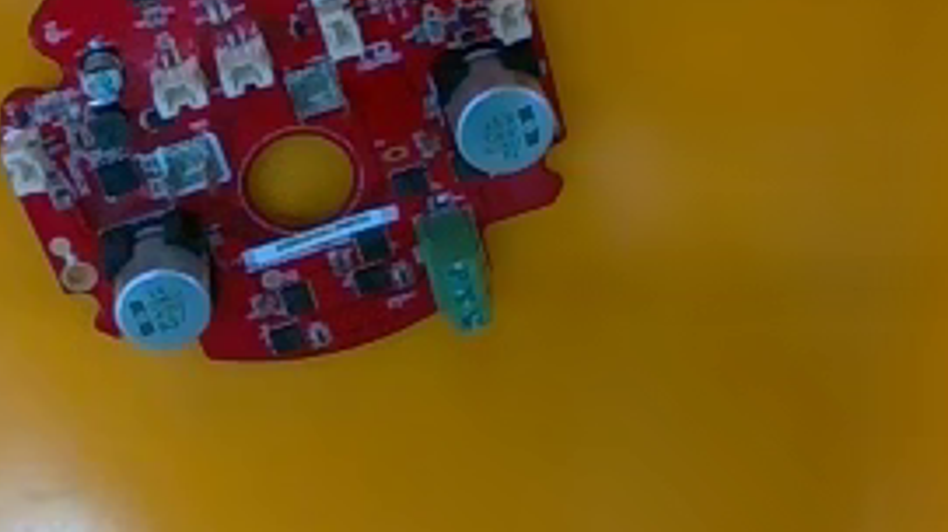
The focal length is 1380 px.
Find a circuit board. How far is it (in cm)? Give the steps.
Position in the image: (173, 61)
Edges: (1, 129), (546, 144)
Size in the image = √((546 - 1)² + (144 - 129)²) = 545 px
Real size ≈ 8.8 cm
Depth = focal length × real size / size in the image = 1380 × 8.8 / 545 = 22.3 cm
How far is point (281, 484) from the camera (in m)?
0.263
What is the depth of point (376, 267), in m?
0.245
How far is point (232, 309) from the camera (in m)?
0.246
